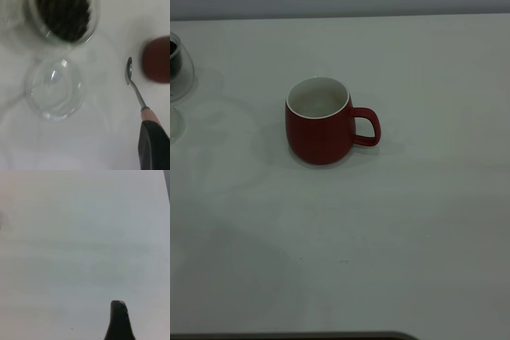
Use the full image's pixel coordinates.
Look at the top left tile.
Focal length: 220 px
The range from the camera to the table seen at x=107, y=142 is 14.9 in.
The range from the camera to the red cup seen at x=165, y=58 is 15.7 in.
The range from the camera to the pink spoon seen at x=135, y=86 is 17.1 in.
The range from the camera to pixel x=147, y=37 is 18.3 in.
The range from the camera to pixel x=113, y=100 is 15.4 in.
The range from the camera to pixel x=145, y=52 is 17.4 in.
Pixel x=125, y=76 has a depth from the camera of 16.4 in.
Taking depth into account, the red cup seen at x=165, y=58 and the table seen at x=107, y=142 are 7.2 in apart.
